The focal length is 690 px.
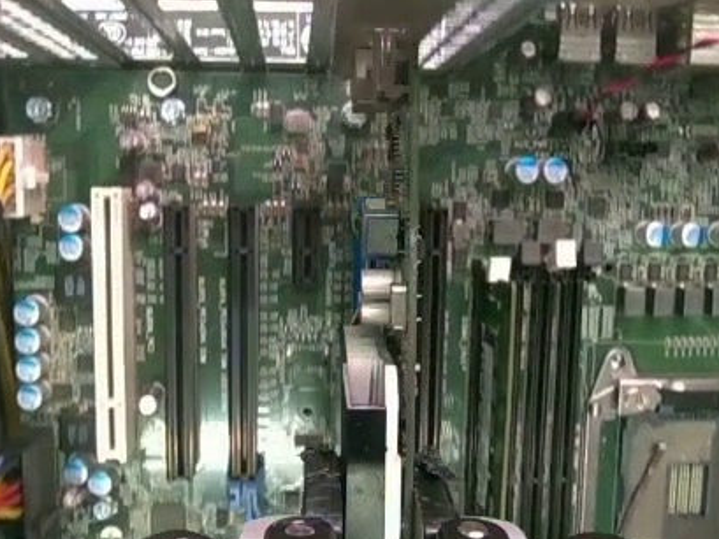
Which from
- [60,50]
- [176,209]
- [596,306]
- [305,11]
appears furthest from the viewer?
[596,306]

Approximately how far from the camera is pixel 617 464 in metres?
0.246

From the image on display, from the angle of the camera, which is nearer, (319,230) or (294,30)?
(294,30)

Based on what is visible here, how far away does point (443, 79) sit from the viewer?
0.226 m

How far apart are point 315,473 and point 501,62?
0.150 m

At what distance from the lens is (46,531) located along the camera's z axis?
21.6 cm

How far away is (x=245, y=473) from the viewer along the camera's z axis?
0.758 ft

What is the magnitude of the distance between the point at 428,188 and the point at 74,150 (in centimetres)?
11.5

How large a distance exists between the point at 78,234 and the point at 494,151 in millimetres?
137

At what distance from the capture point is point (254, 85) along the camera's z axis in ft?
0.726

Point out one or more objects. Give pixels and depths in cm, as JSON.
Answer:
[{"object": "motherboard", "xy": [239, 181], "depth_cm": 22.4}, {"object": "gpu", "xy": [373, 411], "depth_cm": 13.0}]

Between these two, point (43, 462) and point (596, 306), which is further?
point (596, 306)

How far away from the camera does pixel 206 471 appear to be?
23.2 cm

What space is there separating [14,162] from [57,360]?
2.62 inches

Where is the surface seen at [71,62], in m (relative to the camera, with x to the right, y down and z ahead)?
(-0.088, -0.063, 0.206)

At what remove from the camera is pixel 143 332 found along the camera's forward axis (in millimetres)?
224

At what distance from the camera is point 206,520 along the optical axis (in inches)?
9.22

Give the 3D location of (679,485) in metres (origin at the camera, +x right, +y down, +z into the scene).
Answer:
(0.114, 0.077, 0.249)
